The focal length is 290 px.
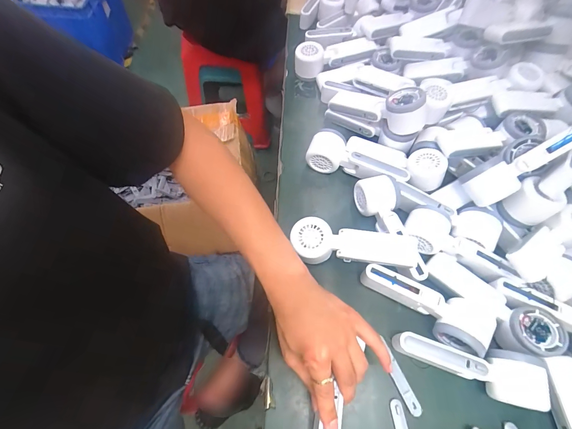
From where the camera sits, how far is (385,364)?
319 millimetres

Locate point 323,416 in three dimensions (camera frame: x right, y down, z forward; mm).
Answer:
(39, 205, 290)

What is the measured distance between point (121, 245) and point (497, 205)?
0.502m

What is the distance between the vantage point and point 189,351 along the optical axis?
1.575ft

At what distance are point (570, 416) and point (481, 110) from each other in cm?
43.8

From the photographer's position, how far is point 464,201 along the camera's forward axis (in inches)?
17.48

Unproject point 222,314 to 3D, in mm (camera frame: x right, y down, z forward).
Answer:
(-122, 191, 546)

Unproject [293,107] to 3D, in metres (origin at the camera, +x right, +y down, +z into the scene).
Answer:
(0.014, -0.203, 0.542)

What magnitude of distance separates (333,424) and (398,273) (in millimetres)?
191

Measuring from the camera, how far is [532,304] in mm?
361

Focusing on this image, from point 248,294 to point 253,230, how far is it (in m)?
0.320

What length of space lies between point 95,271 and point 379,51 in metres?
0.591

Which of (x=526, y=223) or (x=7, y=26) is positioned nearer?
(x=7, y=26)

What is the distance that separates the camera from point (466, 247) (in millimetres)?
401

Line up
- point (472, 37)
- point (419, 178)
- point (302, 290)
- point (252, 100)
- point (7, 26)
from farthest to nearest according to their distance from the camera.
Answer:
point (252, 100) → point (472, 37) → point (419, 178) → point (302, 290) → point (7, 26)

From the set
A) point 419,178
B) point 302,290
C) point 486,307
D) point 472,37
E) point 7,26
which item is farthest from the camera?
point 472,37

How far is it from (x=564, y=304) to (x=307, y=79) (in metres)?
0.528

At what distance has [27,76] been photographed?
0.200 m

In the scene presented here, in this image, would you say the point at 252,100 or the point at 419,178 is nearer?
the point at 419,178

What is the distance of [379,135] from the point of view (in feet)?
1.641

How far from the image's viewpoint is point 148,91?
29.6 cm

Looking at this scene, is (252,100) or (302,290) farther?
(252,100)

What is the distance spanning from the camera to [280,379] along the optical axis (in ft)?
1.183
